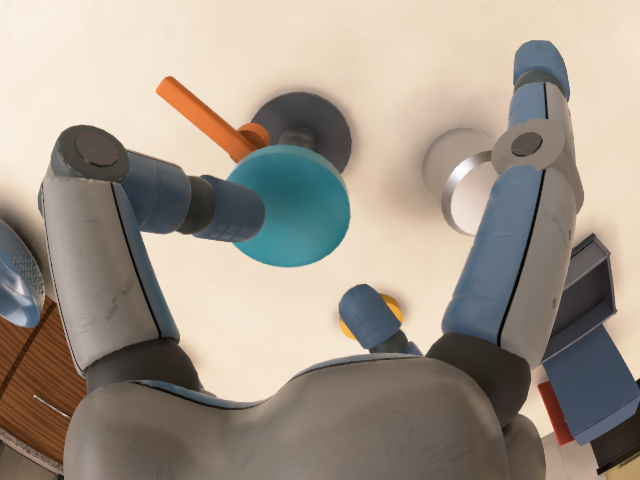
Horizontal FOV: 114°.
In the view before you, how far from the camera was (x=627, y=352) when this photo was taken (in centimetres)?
44.4

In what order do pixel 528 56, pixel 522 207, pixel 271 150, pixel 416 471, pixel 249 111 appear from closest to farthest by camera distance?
pixel 416 471
pixel 522 207
pixel 528 56
pixel 271 150
pixel 249 111

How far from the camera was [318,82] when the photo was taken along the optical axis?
203mm

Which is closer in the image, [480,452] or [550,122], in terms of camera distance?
[480,452]

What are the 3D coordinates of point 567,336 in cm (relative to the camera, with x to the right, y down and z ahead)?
(34.3, 13.4, 34.2)

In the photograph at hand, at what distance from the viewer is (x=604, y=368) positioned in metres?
0.322

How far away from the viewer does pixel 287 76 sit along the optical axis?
0.656 ft

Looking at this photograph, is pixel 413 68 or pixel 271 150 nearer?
pixel 271 150

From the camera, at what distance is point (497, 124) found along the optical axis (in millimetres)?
213

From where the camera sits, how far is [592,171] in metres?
0.228

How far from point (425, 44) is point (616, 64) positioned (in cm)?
19.0

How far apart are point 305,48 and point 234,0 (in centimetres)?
6.0

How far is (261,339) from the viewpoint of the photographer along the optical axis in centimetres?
36.3

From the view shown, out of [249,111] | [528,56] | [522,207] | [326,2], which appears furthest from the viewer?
[249,111]

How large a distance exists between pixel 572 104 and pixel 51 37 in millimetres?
438

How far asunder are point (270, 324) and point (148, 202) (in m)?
0.290

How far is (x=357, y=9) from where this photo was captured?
17.2 cm

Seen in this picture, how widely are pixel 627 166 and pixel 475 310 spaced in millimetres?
348

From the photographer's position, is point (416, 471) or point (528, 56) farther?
point (528, 56)

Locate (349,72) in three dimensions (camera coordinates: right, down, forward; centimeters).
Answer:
(2.0, -11.3, 19.8)

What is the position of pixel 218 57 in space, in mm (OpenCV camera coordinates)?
(-70, -126, 191)

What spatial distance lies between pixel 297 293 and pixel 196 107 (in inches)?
8.61

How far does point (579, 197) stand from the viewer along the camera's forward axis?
62 mm
